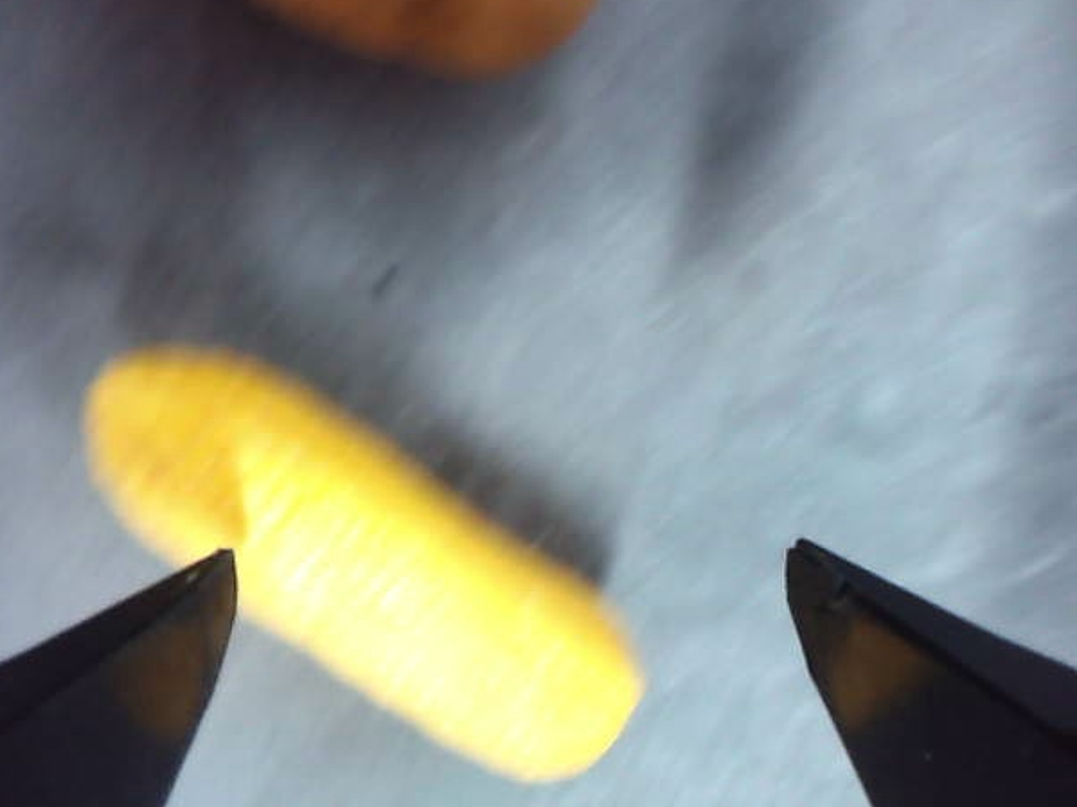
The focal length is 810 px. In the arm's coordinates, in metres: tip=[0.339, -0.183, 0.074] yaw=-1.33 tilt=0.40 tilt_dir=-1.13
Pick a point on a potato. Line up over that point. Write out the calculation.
Potato: at (419, 4)
Where the gripper would land: (443, 491)
Error right in the picture ≈ -0.005 m
Error up in the picture ≈ 0.088 m
Picture right, in the arm's axes = (cos(yaw), sin(yaw)) = (cos(-1.33), sin(-1.33)) = (0.238, -0.971)
Picture up, in the arm's axes = (-sin(yaw), cos(yaw)) = (0.971, 0.238)
Move = error right · picture right + error up · picture up = -0.005 · (0.238, -0.971) + 0.088 · (0.971, 0.238) = (0.084, 0.026) m
Target = tip + move = (0.339, -0.183) + (0.084, 0.026) = (0.423, -0.157) m
Length of the move = √(0.084² + 0.026²) = 0.088 m
Already lined up (within 0.02 m)? 0.088 ≥ 0.02, so no
